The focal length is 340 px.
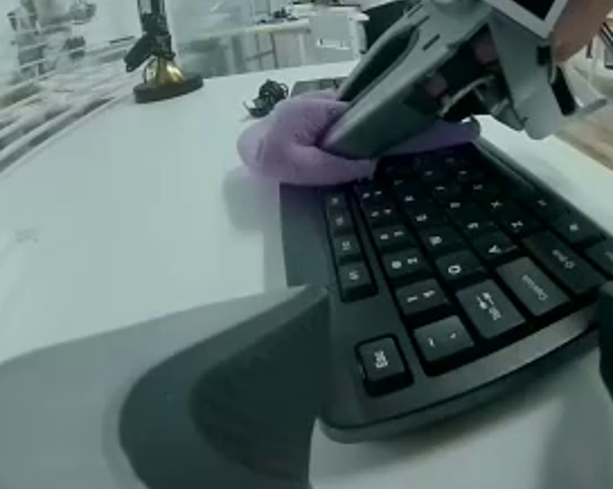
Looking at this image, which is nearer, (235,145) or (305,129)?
(305,129)

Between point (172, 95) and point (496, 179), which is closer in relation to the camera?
point (496, 179)

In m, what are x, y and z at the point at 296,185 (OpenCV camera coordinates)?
(-0.007, -0.035, 0.219)

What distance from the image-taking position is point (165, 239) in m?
0.242

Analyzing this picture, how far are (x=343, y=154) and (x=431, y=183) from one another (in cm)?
5.6

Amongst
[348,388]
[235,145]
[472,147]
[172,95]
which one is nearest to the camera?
[348,388]

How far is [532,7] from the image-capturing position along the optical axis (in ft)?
0.317

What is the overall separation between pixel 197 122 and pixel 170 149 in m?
0.088

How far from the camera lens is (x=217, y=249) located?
0.223 m

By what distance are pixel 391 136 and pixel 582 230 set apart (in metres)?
0.115

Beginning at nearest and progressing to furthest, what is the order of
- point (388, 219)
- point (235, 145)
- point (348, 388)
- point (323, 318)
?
point (323, 318) → point (348, 388) → point (388, 219) → point (235, 145)

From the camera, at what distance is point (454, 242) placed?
0.140m

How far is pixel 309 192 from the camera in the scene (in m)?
0.210

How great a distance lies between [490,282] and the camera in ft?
0.389

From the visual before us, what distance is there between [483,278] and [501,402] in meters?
0.046

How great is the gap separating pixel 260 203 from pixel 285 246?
0.290 ft

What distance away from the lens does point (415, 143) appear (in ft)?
0.689

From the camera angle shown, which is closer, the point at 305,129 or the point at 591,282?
the point at 591,282

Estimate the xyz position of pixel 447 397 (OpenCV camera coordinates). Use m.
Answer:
(0.037, 0.048, 0.099)

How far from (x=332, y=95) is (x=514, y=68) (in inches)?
5.22

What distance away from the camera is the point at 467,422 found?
0.356ft

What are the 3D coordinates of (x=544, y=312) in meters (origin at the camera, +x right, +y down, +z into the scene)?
(0.077, 0.029, 0.101)

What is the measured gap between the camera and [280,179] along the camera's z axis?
22.2cm
